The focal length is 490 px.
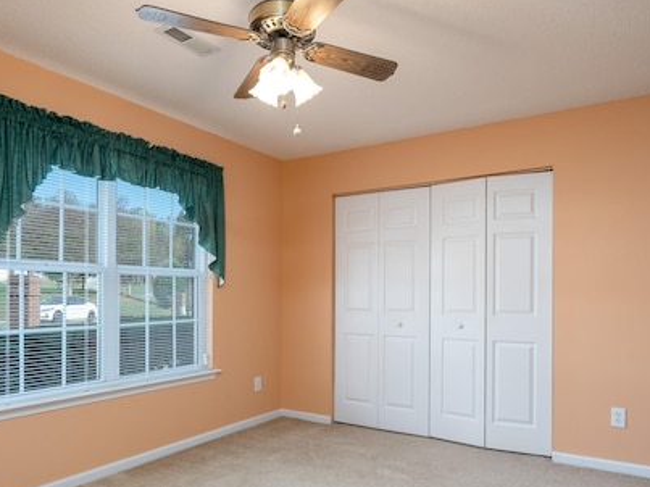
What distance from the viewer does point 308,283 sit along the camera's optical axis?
4.65 m

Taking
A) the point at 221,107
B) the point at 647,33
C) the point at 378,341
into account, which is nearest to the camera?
the point at 647,33

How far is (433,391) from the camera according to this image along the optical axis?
3.95m

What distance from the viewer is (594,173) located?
3347mm

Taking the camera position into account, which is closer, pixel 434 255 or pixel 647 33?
pixel 647 33

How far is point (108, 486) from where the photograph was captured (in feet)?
9.75

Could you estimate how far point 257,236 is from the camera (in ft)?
14.9

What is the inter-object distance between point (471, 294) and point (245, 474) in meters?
2.10

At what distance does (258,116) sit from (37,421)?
241cm

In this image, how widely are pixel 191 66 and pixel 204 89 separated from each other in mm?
319

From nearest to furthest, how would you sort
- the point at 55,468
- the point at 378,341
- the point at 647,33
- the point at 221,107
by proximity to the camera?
the point at 647,33 < the point at 55,468 < the point at 221,107 < the point at 378,341

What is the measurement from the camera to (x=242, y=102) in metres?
3.44

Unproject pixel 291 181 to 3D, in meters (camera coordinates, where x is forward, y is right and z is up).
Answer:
(4.83, -0.32, 0.59)

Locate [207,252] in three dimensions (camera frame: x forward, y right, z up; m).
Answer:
(4.00, -0.93, -0.08)

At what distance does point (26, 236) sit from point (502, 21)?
9.06 feet

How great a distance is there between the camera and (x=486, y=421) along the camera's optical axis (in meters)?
3.65

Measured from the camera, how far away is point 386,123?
381 cm

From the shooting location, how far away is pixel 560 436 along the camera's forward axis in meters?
3.31

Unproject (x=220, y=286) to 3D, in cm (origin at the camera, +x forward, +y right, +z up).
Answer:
(407, -85, -36)

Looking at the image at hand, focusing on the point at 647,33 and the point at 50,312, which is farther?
the point at 50,312

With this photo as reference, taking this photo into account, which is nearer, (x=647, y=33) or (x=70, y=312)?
(x=647, y=33)

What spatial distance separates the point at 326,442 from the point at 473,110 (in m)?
2.73

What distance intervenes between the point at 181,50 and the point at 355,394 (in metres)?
3.04
